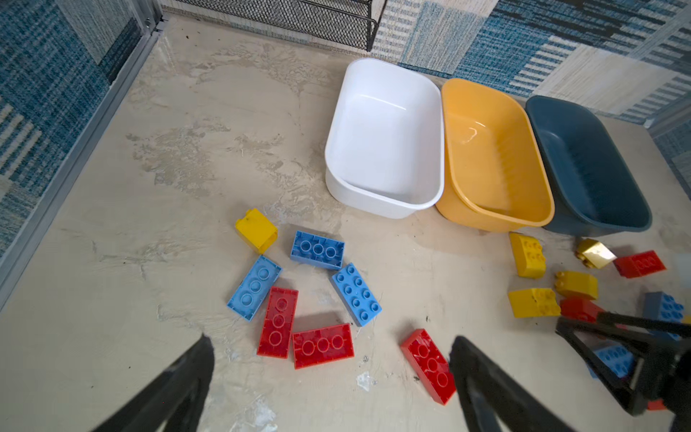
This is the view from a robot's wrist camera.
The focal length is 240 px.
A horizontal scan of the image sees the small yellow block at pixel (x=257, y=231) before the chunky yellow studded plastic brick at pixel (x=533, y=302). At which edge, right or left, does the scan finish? Right.
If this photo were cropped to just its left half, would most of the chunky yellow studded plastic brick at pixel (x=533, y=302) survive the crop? No.
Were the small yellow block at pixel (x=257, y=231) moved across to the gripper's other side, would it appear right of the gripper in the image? Yes.
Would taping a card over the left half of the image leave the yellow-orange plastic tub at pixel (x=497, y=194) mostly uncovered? Yes.
